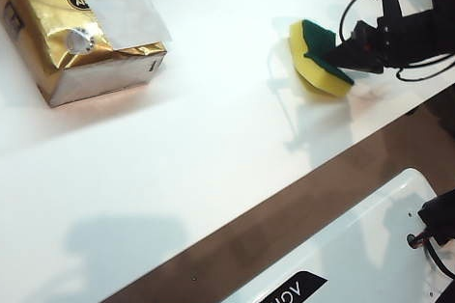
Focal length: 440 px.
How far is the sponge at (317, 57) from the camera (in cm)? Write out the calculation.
True size ~ 10.3 cm
Endpoints: (303, 20), (332, 95)
Apparent size = sqrt((332 - 303)**2 + (95 - 20)**2) = 80 px
Depth = focal length * true size / apparent size = 440 * 10.3 / 80 = 56.6 cm
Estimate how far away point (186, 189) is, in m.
0.425
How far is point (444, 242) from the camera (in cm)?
59.4
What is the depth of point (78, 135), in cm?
38.7
